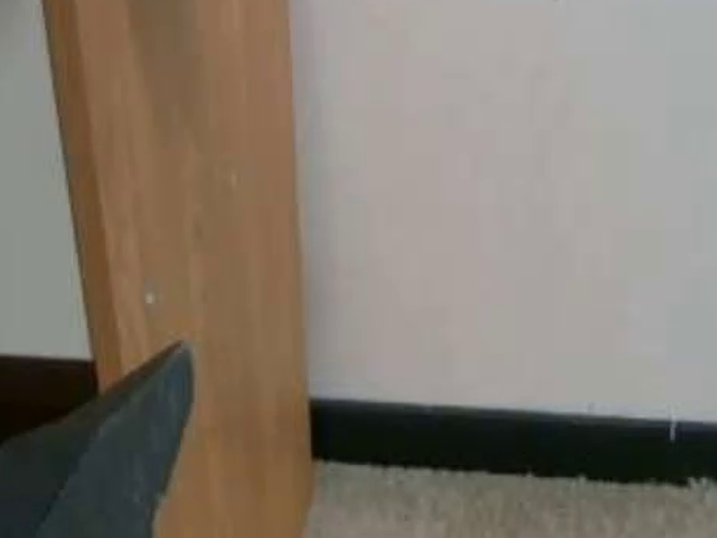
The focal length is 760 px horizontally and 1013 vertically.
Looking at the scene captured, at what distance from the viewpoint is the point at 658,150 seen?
65.6 centimetres

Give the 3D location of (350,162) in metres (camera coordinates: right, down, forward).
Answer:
(-0.005, -0.073, 0.699)

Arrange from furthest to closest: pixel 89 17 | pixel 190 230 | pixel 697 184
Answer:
pixel 697 184, pixel 190 230, pixel 89 17

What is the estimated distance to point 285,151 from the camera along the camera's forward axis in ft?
2.07

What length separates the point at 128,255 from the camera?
0.36 metres

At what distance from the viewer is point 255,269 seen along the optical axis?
55.6 centimetres

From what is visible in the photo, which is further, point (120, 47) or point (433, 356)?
point (433, 356)

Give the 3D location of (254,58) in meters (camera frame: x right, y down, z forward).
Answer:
(-0.070, -0.109, 0.535)

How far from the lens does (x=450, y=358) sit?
75.6cm

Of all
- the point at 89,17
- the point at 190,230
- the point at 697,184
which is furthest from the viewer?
the point at 697,184

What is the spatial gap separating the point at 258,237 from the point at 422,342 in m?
0.25

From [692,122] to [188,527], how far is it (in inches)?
19.18

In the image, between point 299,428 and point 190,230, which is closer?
point 190,230

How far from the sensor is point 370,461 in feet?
2.62

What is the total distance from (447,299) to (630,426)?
0.22 m

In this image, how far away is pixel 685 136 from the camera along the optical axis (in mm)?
648

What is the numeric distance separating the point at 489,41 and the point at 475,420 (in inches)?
11.68

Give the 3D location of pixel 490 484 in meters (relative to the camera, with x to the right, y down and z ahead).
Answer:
(0.136, 0.165, 0.764)

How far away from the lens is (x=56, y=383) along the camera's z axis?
753 mm

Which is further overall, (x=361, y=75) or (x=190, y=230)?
(x=361, y=75)

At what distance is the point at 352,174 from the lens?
702mm

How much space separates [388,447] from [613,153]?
1.051ft

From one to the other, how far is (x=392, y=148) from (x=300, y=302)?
0.13 m
